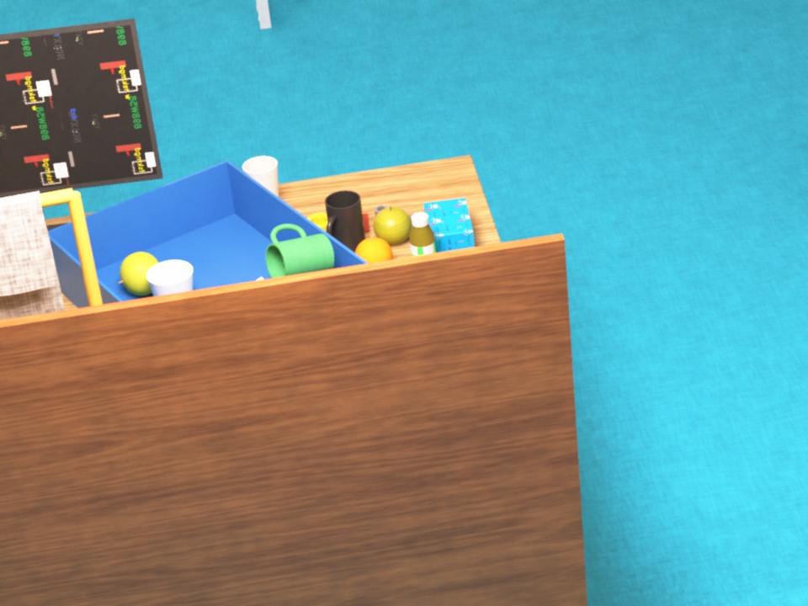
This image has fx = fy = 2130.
**Question:** Compute the norm of the vector from the box at [450, 224] to the mug at [345, 218]. Give it in m. Tell me briefly.
**Answer:** Roughly 0.20 m in a straight line.

**Question:** Compute the norm of the vector from pixel [382, 250] to pixel [298, 587]. Give it in m. Tell me briefly.
**Answer:** Roughly 0.70 m in a straight line.

**Question:** Compute the norm of the vector from pixel [449, 241] to pixel [190, 266]. Give it in m. Tell me briefly.
**Answer:** Roughly 0.48 m in a straight line.

**Question:** Compute the norm of the vector from pixel [190, 220] to pixel [104, 279]. Give it in m. Tell me briefly.
**Answer:** Roughly 0.22 m in a straight line.

